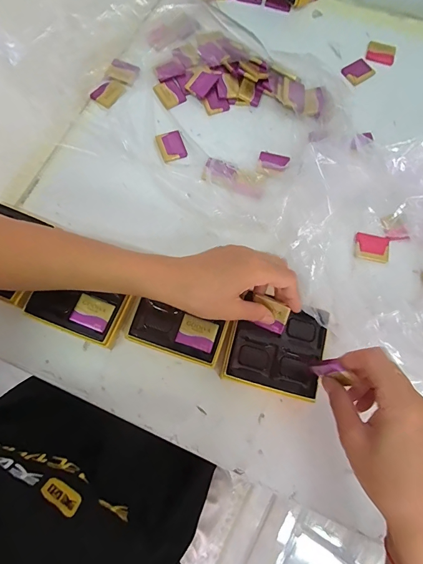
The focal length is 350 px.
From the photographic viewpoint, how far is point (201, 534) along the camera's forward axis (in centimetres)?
50.5

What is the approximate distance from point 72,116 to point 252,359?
395 mm

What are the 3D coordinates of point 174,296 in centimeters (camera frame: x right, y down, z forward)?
(-3.2, 1.3, 30.0)

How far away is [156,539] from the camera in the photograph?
1.369 ft

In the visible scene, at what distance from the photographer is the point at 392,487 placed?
242mm

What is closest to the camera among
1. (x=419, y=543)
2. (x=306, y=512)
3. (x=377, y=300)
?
(x=419, y=543)

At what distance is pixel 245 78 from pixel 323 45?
0.481ft

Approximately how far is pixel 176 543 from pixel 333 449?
0.245 metres

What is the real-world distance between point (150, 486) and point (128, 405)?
155mm

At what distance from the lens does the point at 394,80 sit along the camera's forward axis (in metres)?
0.498

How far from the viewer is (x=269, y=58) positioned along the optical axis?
45.9 centimetres

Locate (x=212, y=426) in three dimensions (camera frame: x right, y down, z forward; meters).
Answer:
(0.001, 0.150, 0.359)

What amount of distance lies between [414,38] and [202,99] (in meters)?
0.348

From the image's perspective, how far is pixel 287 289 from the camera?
1.064 ft

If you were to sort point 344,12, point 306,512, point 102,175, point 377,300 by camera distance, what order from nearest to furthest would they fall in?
1. point 377,300
2. point 102,175
3. point 344,12
4. point 306,512

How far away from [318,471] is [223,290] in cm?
21.3

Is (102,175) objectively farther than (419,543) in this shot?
Yes

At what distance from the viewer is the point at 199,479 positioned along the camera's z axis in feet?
1.634

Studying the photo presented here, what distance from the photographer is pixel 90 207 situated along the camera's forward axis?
433mm

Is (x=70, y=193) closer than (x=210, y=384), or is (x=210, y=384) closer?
(x=210, y=384)

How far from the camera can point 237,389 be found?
1.210 feet

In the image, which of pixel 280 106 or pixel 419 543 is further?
pixel 280 106

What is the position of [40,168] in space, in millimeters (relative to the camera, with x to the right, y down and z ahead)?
(-218, -145, 442)
